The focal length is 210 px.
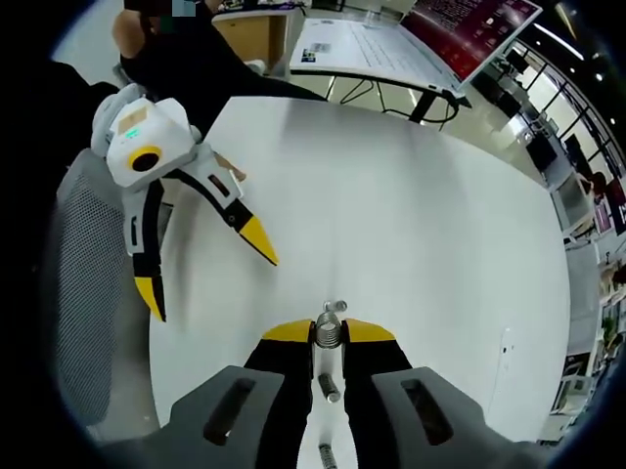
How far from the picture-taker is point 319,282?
0.238 meters

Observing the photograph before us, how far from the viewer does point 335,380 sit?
0.639 ft

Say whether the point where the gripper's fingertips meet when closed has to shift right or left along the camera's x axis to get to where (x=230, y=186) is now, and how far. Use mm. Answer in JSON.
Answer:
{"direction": "left", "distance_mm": 84}

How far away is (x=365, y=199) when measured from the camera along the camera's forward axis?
11.39 inches

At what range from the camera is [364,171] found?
1.014 feet

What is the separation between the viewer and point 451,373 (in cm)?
20.5

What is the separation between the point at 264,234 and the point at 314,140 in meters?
0.214

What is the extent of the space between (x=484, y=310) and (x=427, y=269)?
14.7 cm

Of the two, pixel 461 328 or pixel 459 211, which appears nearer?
pixel 461 328

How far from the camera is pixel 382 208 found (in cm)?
28.8

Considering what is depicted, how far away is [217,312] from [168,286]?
79 mm

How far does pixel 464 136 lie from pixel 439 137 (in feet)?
5.836

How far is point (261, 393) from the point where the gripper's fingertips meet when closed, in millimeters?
85

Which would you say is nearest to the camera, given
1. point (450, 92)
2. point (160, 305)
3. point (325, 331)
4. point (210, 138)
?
point (325, 331)

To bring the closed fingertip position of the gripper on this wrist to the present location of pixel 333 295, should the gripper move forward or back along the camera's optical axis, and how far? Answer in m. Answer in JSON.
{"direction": "forward", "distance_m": 0.109}

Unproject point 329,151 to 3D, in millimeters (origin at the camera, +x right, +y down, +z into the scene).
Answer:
(12, -126, 315)

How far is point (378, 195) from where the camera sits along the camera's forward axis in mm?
295

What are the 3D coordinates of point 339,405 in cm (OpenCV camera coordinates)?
(2.2, 20.9, 18.2)

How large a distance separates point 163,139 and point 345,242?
0.225 metres

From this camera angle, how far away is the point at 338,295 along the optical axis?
23.5cm

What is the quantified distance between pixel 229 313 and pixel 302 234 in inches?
5.19

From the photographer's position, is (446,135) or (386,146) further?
(446,135)

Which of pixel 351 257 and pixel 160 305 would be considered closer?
pixel 160 305

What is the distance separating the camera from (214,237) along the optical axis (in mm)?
240

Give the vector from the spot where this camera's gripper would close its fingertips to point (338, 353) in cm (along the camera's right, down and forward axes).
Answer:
(1.6, 8.0, 8.3)

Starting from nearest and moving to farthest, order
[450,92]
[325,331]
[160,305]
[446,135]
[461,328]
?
[325,331] < [160,305] < [450,92] < [461,328] < [446,135]

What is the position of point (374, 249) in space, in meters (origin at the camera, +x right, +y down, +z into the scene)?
(0.068, 0.025, 0.263)
